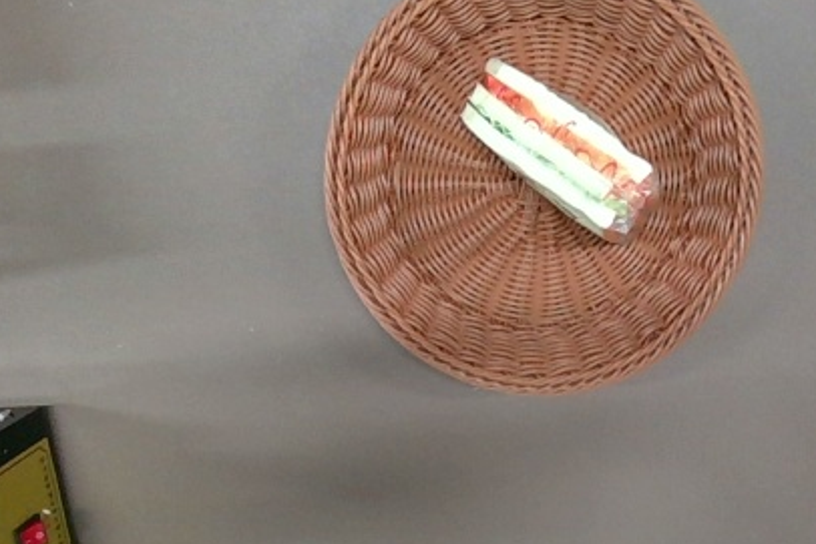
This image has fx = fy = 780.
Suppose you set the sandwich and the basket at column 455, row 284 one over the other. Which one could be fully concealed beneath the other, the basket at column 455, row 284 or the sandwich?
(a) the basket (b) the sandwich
(b) the sandwich
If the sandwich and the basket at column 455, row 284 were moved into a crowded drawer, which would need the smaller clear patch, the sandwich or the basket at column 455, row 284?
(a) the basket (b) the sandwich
(b) the sandwich
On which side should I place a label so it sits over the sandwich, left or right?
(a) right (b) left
(a) right
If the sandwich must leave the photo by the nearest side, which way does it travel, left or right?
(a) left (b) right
(b) right
